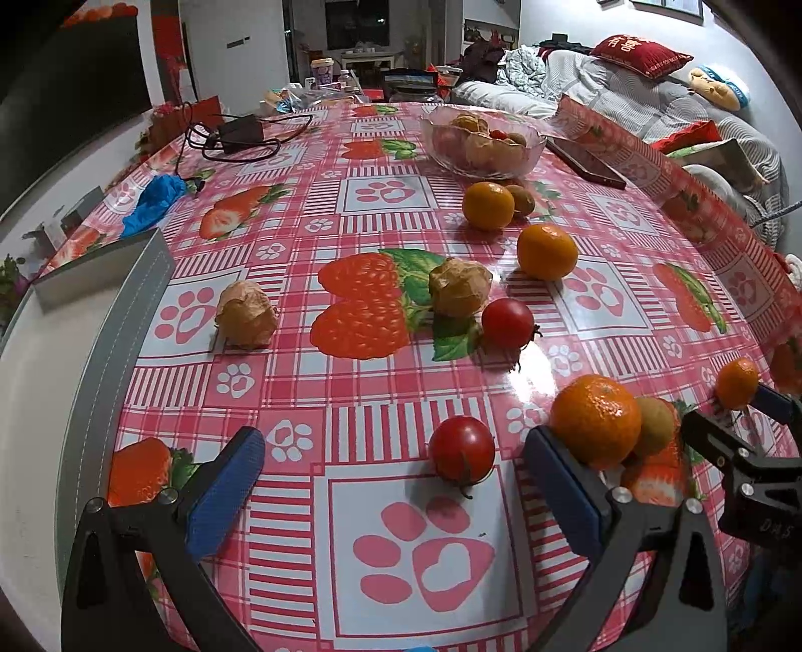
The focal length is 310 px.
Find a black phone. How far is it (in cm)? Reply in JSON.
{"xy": [572, 152], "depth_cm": 32.2}
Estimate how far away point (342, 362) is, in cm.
13.3
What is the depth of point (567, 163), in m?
0.308
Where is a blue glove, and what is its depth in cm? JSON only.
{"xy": [165, 188], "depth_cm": 23.4}
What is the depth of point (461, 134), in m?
0.210
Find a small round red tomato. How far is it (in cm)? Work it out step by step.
Location: (508, 322)
Edges: (498, 299), (517, 348)
Apparent size = sqrt((517 - 498)^2 + (348 - 299)^2) = 53 px
Actual size: about 2.3 cm
Depth = focal length * actual size / apparent size = 310 * 2.3 / 53 = 13.5 cm
